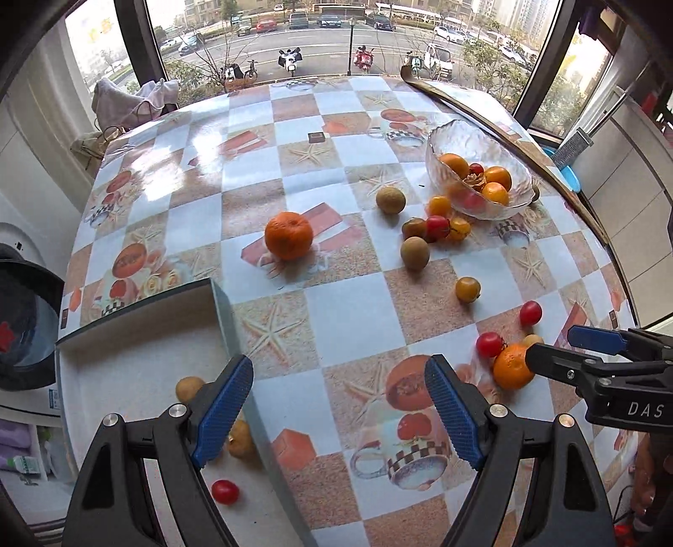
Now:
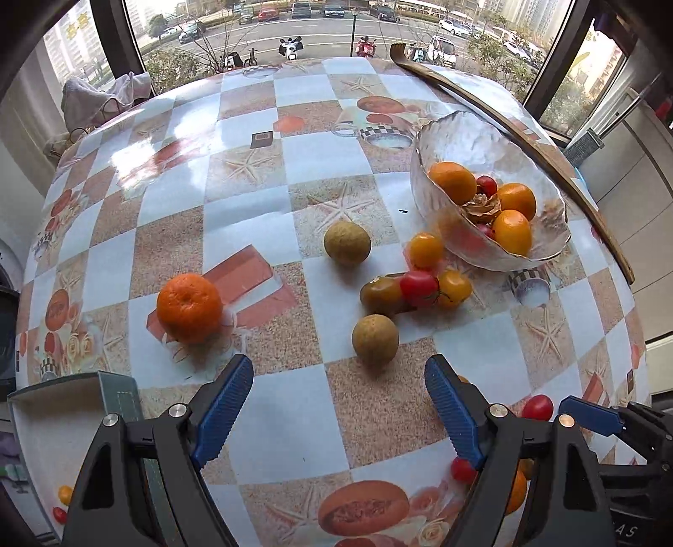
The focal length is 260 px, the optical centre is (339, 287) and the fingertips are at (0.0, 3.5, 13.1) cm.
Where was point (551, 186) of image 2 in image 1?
[522, 168]
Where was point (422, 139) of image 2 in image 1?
[432, 139]
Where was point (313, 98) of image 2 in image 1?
[348, 109]
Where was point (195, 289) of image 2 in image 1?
[299, 218]
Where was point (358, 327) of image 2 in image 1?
[404, 245]
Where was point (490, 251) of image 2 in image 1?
[481, 204]
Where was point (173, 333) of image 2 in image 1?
[279, 250]
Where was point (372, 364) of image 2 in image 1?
[415, 267]
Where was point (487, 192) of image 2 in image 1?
[476, 172]
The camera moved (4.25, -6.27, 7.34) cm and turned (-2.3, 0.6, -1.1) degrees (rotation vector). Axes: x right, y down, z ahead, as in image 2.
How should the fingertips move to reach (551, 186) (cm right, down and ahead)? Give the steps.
Match in image 1: (522, 168)
Lens distortion: too large to triangulate
Depth by eye: about 14.1 cm
Right of the camera: about 16.6 cm
Down from the camera: about -7.9 cm
Offset = (right, down, depth) - fingertips = (16.6, -7.9, 14.1) - (0.0, 3.5, 13.1) = (16.6, -11.4, 1.0) cm
Between the fingers? no
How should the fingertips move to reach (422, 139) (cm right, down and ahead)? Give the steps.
Match in image 1: (432, 139)
Lens distortion: too large to triangulate
Depth by eye: about 14.6 cm
Right of the camera: about 5.5 cm
Down from the camera: about -9.8 cm
Offset = (right, down, depth) - fingertips = (5.5, -9.8, 14.6) - (0.0, 3.5, 13.1) = (5.5, -13.3, 1.5) cm
Between the fingers? no
